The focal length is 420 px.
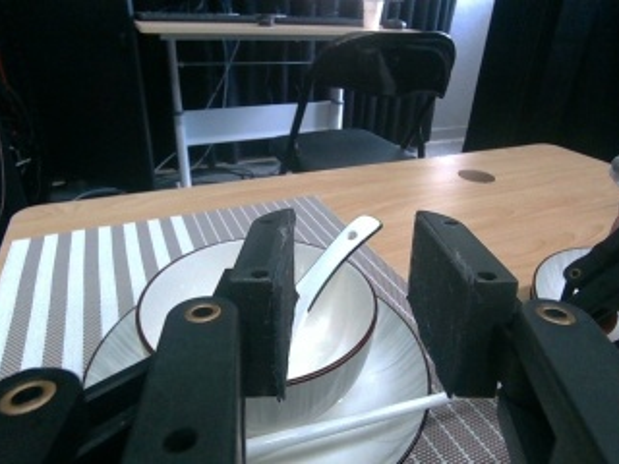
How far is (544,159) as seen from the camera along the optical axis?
2.129 ft

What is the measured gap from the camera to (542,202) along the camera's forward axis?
1.658 ft

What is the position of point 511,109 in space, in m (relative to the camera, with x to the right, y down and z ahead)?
(0.723, -0.439, 1.488)

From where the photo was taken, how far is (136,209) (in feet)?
1.465

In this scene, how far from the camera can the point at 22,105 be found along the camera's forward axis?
1.617 m

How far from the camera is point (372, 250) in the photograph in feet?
1.287

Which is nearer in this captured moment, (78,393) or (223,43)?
(78,393)

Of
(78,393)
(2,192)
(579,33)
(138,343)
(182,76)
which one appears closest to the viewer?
(78,393)

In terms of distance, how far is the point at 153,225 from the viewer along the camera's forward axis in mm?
420

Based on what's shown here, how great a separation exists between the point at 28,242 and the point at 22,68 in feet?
5.337

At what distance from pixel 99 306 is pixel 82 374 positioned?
6.5 cm

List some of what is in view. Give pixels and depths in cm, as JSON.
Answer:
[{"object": "bowl", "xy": [331, 339], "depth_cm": 23.6}]

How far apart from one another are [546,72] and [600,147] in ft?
1.047

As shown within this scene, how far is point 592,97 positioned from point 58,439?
5.756 feet

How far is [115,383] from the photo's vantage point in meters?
0.064

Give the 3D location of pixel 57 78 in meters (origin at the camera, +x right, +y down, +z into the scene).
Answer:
(-0.945, -0.576, 1.576)

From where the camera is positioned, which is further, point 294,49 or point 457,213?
point 294,49

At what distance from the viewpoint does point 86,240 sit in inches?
15.29
